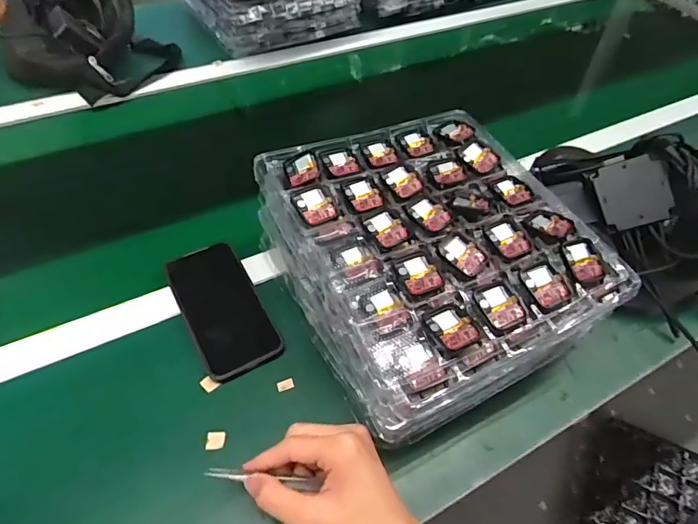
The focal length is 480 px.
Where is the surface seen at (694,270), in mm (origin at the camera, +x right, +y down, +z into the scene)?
(399, 10, 528)

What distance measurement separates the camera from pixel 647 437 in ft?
3.597

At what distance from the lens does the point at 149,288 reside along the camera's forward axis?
2.030 feet

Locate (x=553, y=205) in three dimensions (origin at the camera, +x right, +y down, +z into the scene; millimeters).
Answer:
(213, -59, 484)

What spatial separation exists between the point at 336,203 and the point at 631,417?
46.89 inches

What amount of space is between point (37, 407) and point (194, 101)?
0.587 meters

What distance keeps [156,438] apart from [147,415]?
0.078 ft

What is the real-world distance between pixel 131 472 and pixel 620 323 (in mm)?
535

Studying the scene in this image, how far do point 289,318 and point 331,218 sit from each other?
0.426 ft

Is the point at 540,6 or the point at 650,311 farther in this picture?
the point at 540,6

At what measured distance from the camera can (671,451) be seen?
3.474ft

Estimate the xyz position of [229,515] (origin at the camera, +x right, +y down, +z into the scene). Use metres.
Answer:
(-0.111, 0.239, 0.464)

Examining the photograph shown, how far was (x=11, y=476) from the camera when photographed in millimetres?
423

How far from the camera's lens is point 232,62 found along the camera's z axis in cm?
87.6

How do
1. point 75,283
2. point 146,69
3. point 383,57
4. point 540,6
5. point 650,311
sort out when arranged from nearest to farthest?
point 650,311, point 75,283, point 146,69, point 383,57, point 540,6

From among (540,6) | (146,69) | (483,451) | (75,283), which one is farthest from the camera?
(540,6)

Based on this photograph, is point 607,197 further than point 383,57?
No

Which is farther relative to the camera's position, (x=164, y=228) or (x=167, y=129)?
(x=167, y=129)

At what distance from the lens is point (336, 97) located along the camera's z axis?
1.227m

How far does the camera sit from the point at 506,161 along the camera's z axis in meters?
0.530

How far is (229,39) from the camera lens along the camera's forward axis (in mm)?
860

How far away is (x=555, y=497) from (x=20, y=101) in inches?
50.38

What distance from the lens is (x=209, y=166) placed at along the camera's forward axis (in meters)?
0.866
